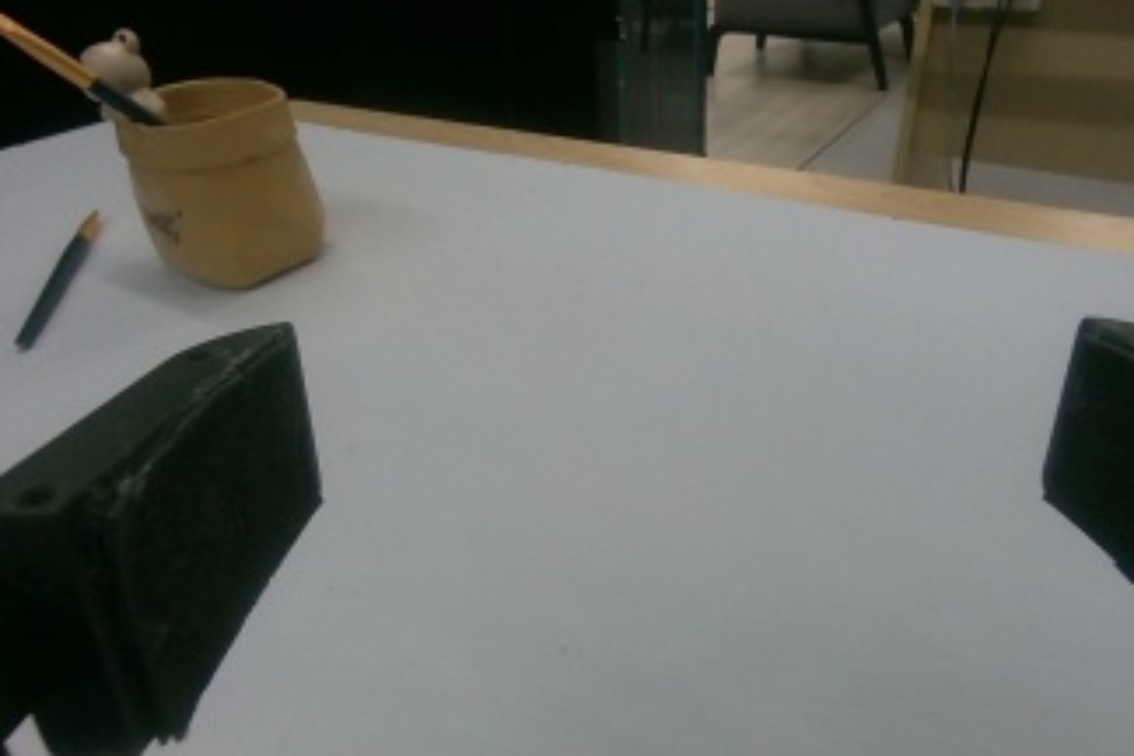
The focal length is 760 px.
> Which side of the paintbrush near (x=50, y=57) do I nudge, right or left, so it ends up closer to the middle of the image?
Left
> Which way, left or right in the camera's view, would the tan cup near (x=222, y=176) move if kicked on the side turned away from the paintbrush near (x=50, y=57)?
Left
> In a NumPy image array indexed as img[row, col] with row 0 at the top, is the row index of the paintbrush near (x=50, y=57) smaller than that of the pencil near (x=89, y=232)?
Yes
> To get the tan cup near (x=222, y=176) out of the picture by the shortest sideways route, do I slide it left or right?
Left
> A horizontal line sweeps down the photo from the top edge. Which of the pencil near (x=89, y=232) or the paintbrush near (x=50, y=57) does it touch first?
The paintbrush
